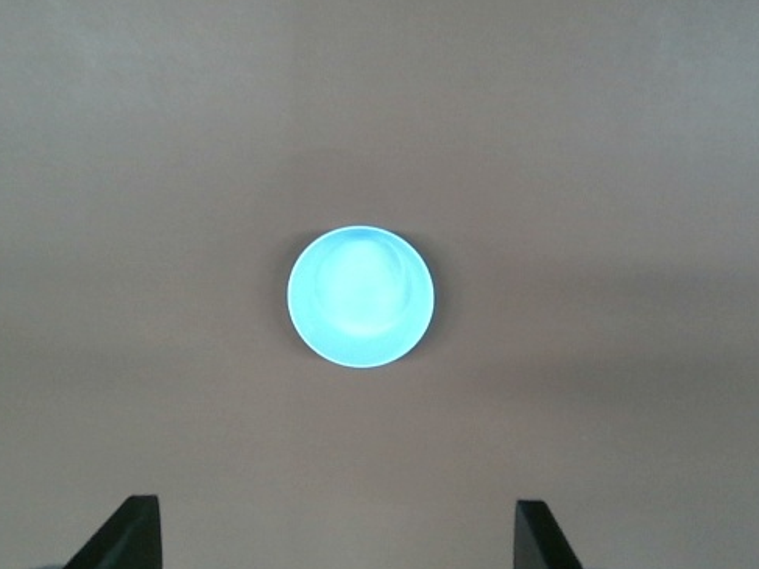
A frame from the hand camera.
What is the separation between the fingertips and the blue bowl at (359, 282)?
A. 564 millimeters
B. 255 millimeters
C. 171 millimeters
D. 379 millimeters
D
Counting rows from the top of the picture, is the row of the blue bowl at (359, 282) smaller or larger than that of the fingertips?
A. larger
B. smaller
B
